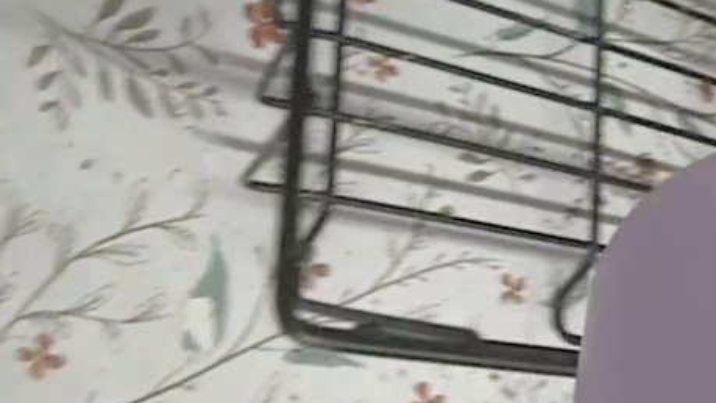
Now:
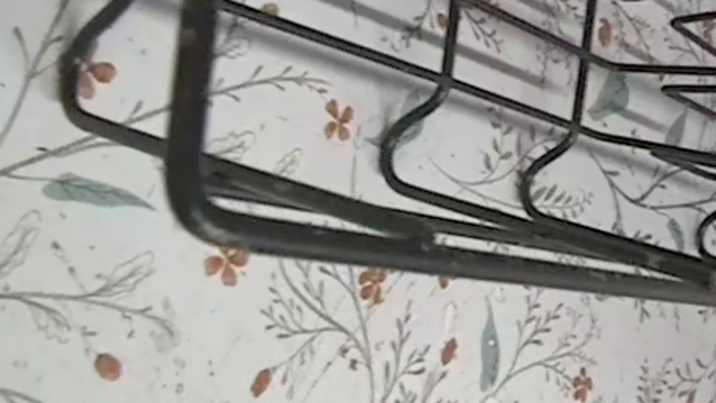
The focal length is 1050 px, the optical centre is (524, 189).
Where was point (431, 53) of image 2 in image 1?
[583, 227]
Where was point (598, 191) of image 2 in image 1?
out of view
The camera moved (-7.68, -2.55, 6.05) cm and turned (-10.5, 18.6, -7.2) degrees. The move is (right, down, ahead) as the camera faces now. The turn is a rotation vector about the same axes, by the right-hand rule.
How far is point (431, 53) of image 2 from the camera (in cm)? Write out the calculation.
Match in image 1: (583, 227)
Lens distortion: small, but non-square pixels can throw off triangulation
Depth by eye ≈ 35.2 cm
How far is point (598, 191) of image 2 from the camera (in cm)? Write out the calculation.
Match in image 1: out of view, so can't triangulate
Depth by eye ≈ 43.9 cm
